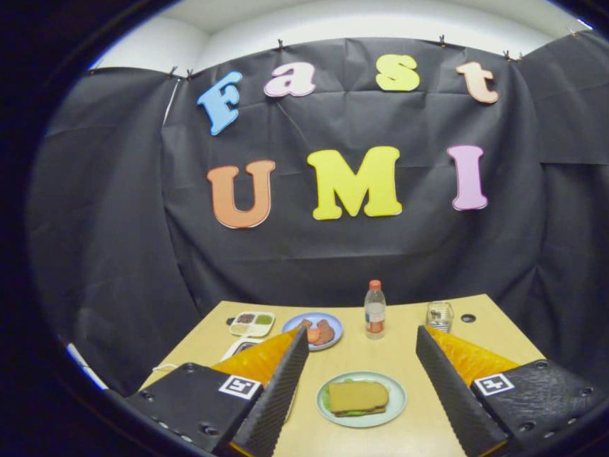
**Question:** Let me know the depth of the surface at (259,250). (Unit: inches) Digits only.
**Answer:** 39.2

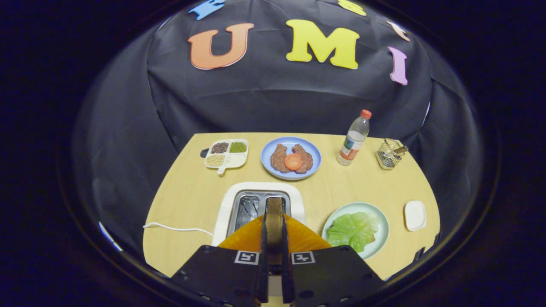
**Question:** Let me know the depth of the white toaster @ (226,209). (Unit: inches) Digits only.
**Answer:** 6.8

